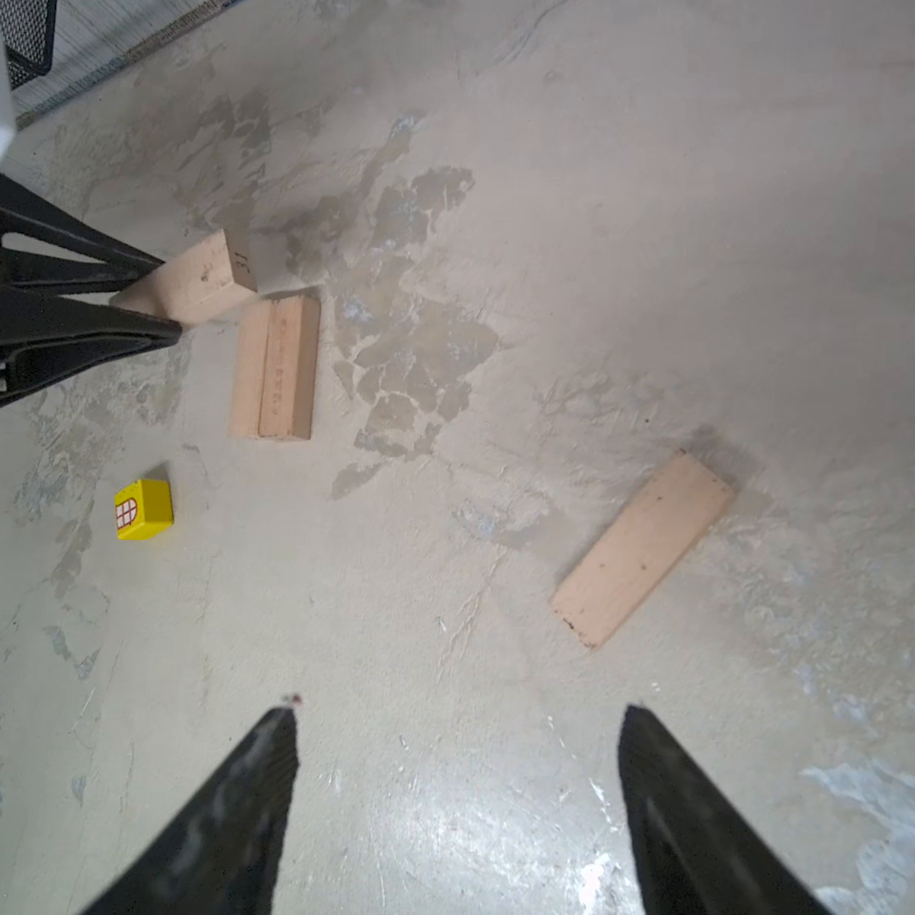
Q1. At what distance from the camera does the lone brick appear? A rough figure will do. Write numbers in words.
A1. Nineteen centimetres

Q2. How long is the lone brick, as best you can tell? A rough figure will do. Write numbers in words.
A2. Seven centimetres

